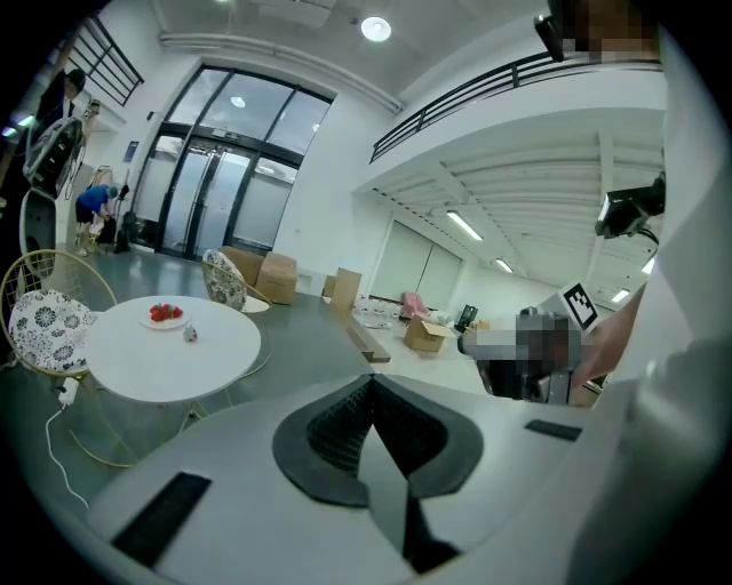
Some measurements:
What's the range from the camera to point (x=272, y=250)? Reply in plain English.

It's about 3.12 meters away.

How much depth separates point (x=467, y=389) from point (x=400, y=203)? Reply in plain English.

Point (x=400, y=203) is 1.65 meters farther back.

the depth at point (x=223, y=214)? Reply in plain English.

I'd say 2.69 meters.

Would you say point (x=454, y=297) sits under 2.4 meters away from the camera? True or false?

False.

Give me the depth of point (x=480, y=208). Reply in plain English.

Approximately 2.46 meters.

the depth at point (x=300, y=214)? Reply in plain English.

It's about 3.15 meters away.

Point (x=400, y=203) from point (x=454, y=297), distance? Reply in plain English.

They're about 3.75 meters apart.

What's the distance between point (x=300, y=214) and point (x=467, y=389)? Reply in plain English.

Around 4.34 meters.

